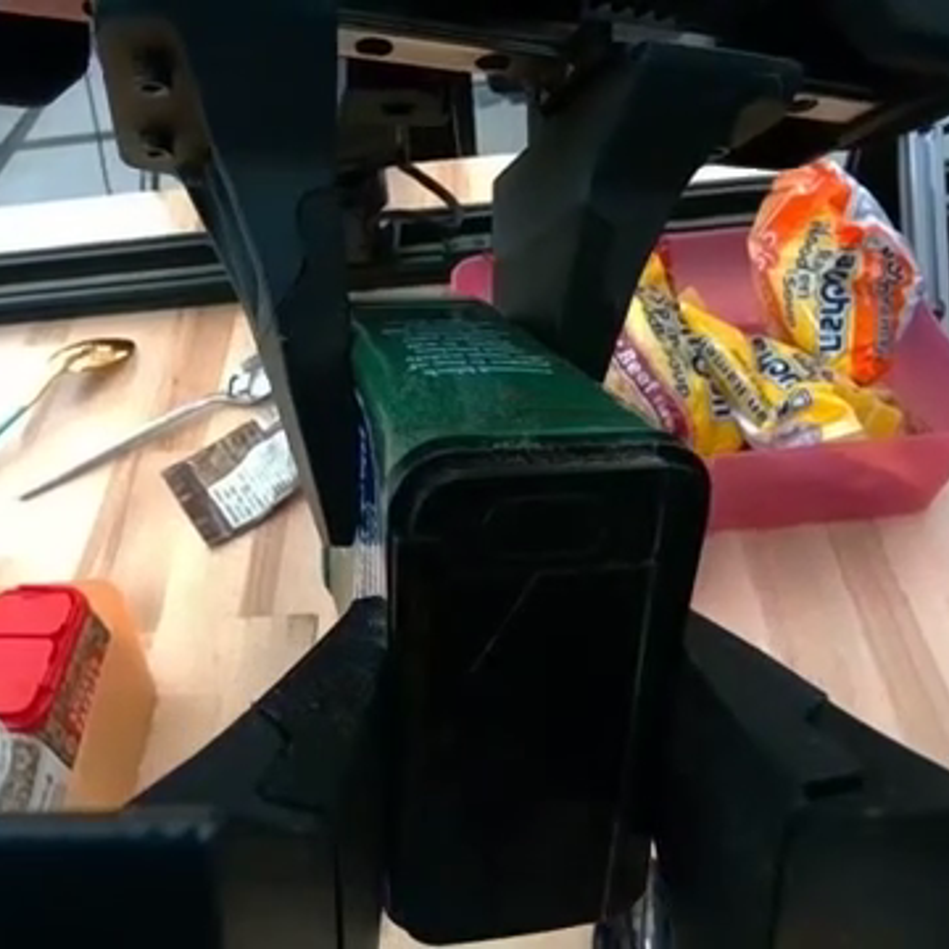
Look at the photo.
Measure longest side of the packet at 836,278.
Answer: 11.4 cm.
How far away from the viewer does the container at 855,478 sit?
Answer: 41.7 cm.
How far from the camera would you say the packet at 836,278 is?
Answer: 44.9 cm.
